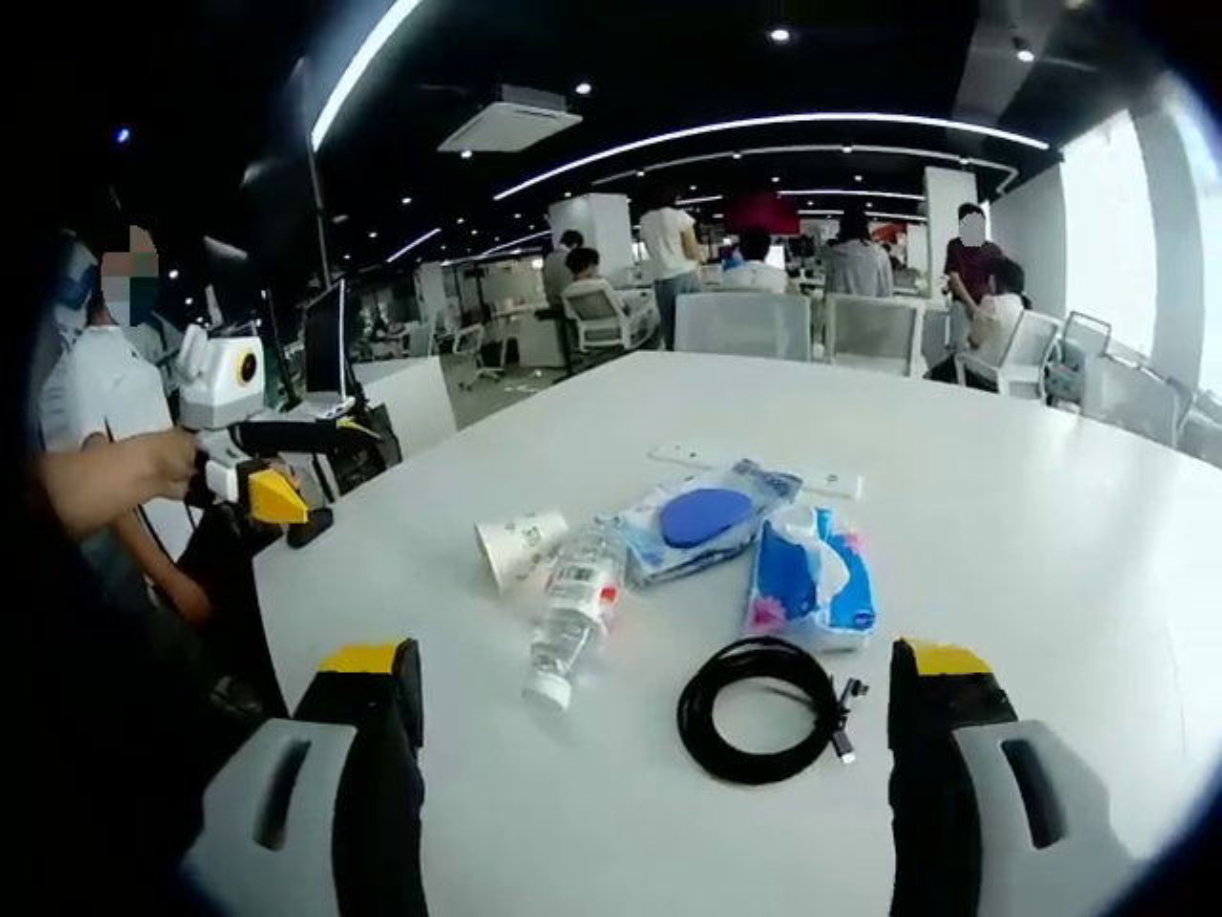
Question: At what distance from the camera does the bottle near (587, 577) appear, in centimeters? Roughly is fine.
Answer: about 32 cm

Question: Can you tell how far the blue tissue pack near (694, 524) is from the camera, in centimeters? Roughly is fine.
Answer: about 42 cm

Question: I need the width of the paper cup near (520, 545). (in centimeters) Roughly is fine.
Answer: about 6 cm

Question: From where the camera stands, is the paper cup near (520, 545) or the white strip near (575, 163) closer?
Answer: the paper cup

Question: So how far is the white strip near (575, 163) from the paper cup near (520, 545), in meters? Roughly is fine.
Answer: about 5.10 m

